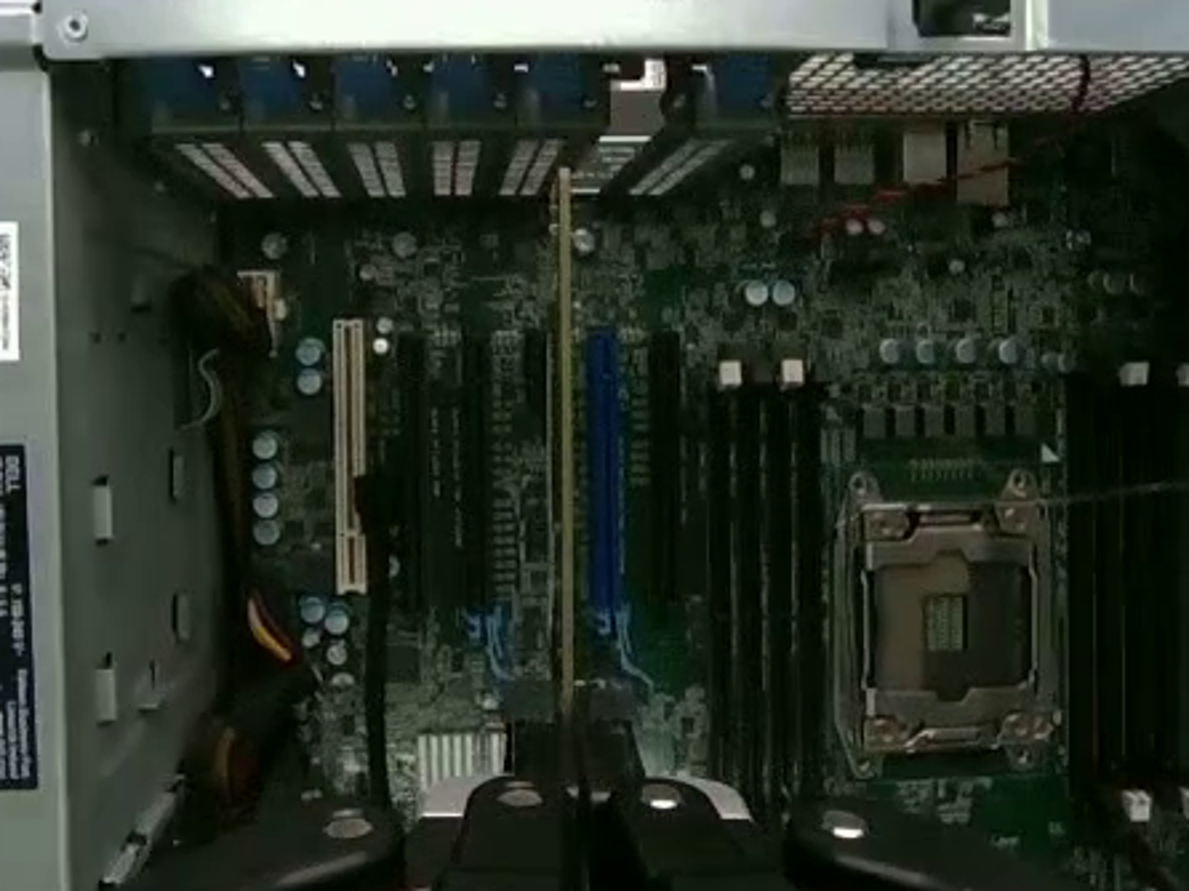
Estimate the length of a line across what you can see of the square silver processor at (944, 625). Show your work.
Real size: about 8.3 cm
Endpoints: (940, 505), (949, 750)
Size in pixels = sqrt((949 - 940)^2 + (750 - 505)^2) = 245 px
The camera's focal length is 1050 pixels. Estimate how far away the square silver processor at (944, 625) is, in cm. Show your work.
Distance = focal length * real size / size in pixels = 1050 * 8.3 / 245 = 35.6 cm
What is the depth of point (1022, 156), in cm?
35.1
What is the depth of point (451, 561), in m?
0.34
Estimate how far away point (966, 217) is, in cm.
35.6
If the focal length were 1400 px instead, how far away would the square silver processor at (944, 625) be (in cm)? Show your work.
Distance = focal length * real size / size in pixels = 1400 * 8.3 / 245 = 47.4 cm
